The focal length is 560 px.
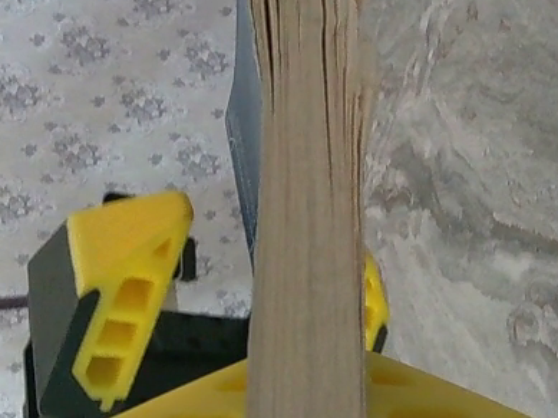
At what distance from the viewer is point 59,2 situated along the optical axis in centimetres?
58.5

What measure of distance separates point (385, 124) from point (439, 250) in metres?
0.155

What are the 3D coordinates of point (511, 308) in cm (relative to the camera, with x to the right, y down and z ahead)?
(13.8, 5.8, 32.9)

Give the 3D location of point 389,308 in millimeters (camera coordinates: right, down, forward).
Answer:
(98, 86, 496)

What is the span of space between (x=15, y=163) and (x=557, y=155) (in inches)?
20.56

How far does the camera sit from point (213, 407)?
0.246ft

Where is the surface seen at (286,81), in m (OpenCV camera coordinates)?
(0.001, -0.014, 0.063)

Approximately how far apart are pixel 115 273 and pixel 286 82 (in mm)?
117

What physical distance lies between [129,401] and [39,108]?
0.465 metres

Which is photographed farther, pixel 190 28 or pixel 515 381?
pixel 190 28

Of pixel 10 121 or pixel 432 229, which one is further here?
pixel 10 121

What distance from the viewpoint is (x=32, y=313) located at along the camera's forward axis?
18.3 cm

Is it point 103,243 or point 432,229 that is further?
point 432,229

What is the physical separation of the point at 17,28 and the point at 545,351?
56.7 cm

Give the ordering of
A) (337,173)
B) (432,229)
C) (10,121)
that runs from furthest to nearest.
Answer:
(10,121) → (432,229) → (337,173)

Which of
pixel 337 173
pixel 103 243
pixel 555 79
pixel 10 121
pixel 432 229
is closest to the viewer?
pixel 337 173

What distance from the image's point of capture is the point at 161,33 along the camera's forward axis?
611 millimetres

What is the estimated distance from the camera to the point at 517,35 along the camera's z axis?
32.9cm

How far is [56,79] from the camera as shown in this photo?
0.594 metres

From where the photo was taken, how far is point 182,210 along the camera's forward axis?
0.564 ft

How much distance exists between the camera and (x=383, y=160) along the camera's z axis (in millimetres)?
522

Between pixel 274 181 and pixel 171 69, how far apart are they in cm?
59.0

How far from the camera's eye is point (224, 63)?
0.629 m
